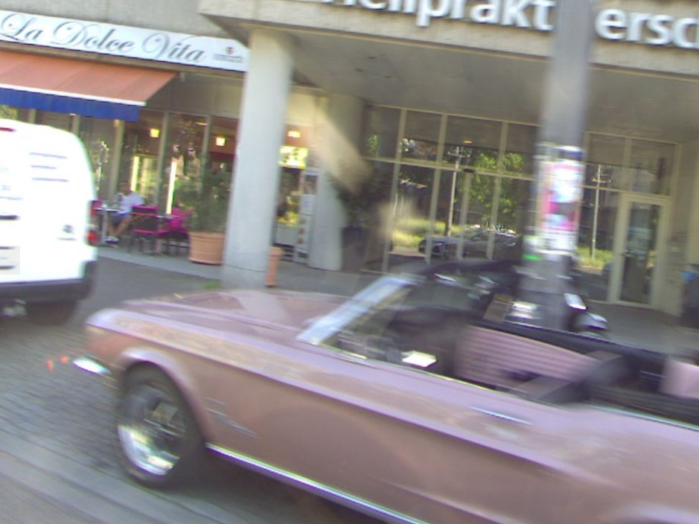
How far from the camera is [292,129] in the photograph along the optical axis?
17.1m

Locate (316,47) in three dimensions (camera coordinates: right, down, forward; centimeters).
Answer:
(-46, -304, 1096)

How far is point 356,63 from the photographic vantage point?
457 inches

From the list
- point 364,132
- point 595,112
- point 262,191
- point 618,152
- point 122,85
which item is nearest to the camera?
point 262,191

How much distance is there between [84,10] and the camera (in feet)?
51.1

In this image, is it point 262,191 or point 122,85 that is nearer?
point 262,191

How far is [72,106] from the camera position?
14.6m

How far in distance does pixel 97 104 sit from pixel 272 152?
5358mm

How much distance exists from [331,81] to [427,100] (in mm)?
1852

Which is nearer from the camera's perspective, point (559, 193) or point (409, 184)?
point (559, 193)

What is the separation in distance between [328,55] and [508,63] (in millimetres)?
2934

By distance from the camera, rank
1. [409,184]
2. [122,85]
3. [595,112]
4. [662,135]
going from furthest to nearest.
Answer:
1. [409,184]
2. [122,85]
3. [662,135]
4. [595,112]

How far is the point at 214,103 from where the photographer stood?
53.9 feet

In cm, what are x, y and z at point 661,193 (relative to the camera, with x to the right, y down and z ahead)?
(676, -143, 1503)

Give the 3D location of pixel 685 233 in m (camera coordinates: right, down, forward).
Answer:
(6.63, -0.52, 13.67)

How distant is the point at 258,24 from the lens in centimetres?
1034

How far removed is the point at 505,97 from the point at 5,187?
8280mm

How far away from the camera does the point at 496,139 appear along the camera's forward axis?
1522cm

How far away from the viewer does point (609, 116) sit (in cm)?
1251

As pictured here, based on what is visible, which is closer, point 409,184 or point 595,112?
point 595,112

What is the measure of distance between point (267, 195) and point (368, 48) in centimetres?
244

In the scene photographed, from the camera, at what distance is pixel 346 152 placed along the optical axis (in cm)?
1508

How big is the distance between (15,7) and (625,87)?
12.2 metres
